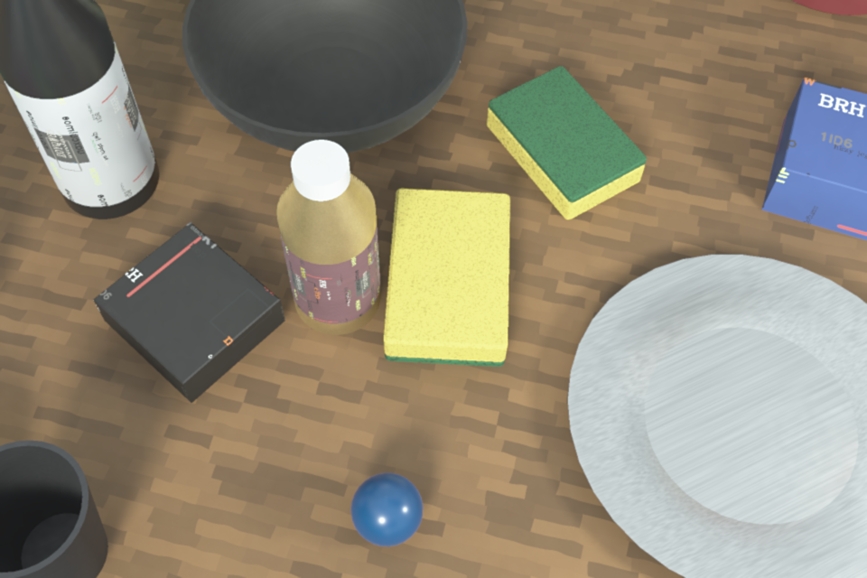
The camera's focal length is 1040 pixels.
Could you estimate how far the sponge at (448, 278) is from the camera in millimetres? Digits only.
641
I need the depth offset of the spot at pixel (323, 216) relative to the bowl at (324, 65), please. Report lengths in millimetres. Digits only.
-203
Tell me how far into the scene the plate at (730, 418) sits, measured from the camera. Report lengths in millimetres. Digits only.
621
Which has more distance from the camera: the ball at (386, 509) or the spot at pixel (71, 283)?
spot at pixel (71, 283)
